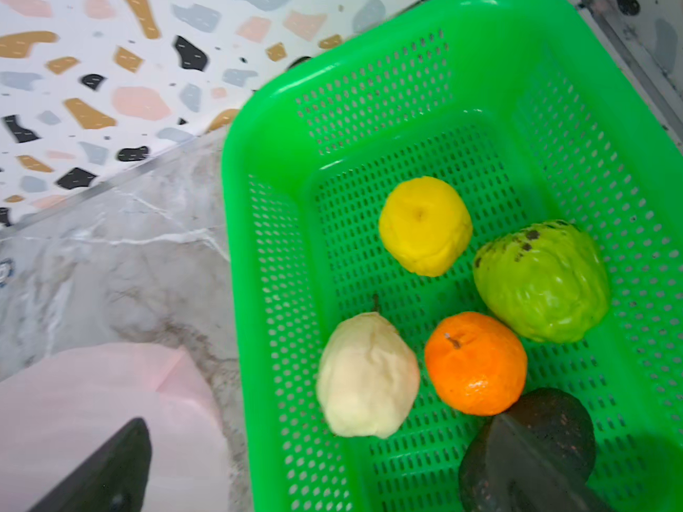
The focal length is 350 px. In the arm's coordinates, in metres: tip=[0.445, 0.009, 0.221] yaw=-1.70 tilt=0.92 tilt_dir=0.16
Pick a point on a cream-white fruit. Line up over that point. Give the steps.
Cream-white fruit: at (368, 373)
Where the gripper would land: (400, 410)
Gap right in the image ≈ -0.016 m
Gap up in the image ≈ 0.021 m
Image right, in the arm's axes = (cos(yaw), sin(yaw)) = (cos(-1.70), sin(-1.70)) = (-0.129, -0.992)
Image up, in the arm's axes = (-sin(yaw), cos(yaw)) = (0.992, -0.129)
Move = gap right × image right + gap up × image up = -0.016 × (-0.129, -0.992) + 0.021 × (0.992, -0.129) = (0.023, 0.013) m
Target = tip + move = (0.445, 0.009) + (0.023, 0.013) = (0.468, 0.022) m
Distance to move = √(0.023² + 0.013²) = 0.026 m
Lined up already (within 0.02 m)? 0.026 ≥ 0.02, so no
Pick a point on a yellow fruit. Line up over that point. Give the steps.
Yellow fruit: at (424, 224)
Where the gripper would land: (400, 410)
Gap right in the image ≈ 0.029 m
Gap up in the image ≈ 0.112 m
Image right, in the arm's axes = (cos(yaw), sin(yaw)) = (cos(-1.70), sin(-1.70)) = (-0.129, -0.992)
Image up, in the arm's axes = (-sin(yaw), cos(yaw)) = (0.992, -0.129)
Move = gap right × image right + gap up × image up = 0.029 × (-0.129, -0.992) + 0.112 × (0.992, -0.129) = (0.107, -0.043) m
Target = tip + move = (0.445, 0.009) + (0.107, -0.043) = (0.552, -0.034) m
Distance to move = √(0.107² + (-0.043)²) = 0.115 m
Lined up already (within 0.02 m)? 0.115 ≥ 0.02, so no
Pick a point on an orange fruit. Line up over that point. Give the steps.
Orange fruit: at (477, 360)
Where the gripper would land: (400, 410)
Gap right in the image ≈ 0.050 m
Gap up in the image ≈ 0.028 m
Image right, in the arm's axes = (cos(yaw), sin(yaw)) = (cos(-1.70), sin(-1.70)) = (-0.129, -0.992)
Image up, in the arm's axes = (-sin(yaw), cos(yaw)) = (0.992, -0.129)
Move = gap right × image right + gap up × image up = 0.050 × (-0.129, -0.992) + 0.028 × (0.992, -0.129) = (0.021, -0.053) m
Target = tip + move = (0.445, 0.009) + (0.021, -0.053) = (0.466, -0.044) m
Distance to move = √(0.021² + (-0.053)²) = 0.057 m
Lined up already (within 0.02 m)? 0.057 ≥ 0.02, so no
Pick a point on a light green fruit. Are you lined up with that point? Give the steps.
Light green fruit: at (540, 277)
Where the gripper would land: (400, 410)
Gap right in the image ≈ 0.091 m
Gap up in the image ≈ 0.068 m
Image right, in the arm's axes = (cos(yaw), sin(yaw)) = (cos(-1.70), sin(-1.70)) = (-0.129, -0.992)
Image up, in the arm's axes = (-sin(yaw), cos(yaw)) = (0.992, -0.129)
Move = gap right × image right + gap up × image up = 0.091 × (-0.129, -0.992) + 0.068 × (0.992, -0.129) = (0.056, -0.099) m
Target = tip + move = (0.445, 0.009) + (0.056, -0.099) = (0.501, -0.090) m
Distance to move = √(0.056² + (-0.099)²) = 0.114 m
Lined up (within 0.02 m)? 0.114 ≥ 0.02, so no
